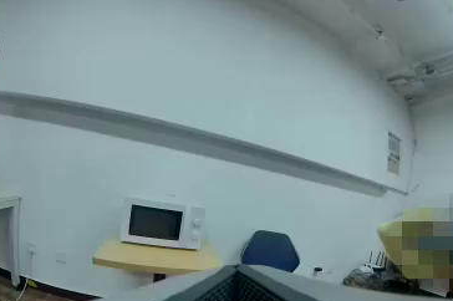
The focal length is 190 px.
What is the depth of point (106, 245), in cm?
84.3
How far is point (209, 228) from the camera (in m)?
1.52
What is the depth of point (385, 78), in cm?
224.6
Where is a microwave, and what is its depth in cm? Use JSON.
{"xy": [166, 224], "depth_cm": 100.1}
